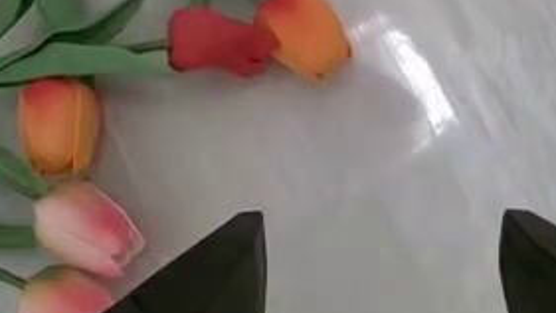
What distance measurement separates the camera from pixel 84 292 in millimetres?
276

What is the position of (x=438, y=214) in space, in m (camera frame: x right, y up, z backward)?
(0.074, -0.027, -0.291)

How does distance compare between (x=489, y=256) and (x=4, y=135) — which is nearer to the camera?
(x=489, y=256)

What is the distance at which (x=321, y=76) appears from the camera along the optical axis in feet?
0.95

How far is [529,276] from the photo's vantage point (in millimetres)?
90

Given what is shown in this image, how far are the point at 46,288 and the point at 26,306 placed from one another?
0.039 feet

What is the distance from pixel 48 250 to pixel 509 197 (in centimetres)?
21.8

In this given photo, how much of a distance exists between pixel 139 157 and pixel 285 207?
75mm

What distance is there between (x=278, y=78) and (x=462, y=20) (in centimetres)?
9.3

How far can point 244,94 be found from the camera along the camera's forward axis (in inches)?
12.20

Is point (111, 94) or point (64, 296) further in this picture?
point (111, 94)

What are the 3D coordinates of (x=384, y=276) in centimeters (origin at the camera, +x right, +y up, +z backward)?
(4.9, -5.4, -29.2)

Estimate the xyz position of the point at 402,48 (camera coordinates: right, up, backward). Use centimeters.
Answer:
(6.0, 5.2, -30.2)

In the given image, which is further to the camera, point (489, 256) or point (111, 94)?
point (111, 94)

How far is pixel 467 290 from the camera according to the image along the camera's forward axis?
0.938 feet

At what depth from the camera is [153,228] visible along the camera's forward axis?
30.8cm

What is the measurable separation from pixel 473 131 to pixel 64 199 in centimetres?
18.6

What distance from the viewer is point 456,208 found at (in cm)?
29.1

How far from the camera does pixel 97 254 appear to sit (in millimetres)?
276

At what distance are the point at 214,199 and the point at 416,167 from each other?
9.6 cm

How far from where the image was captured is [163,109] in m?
0.32
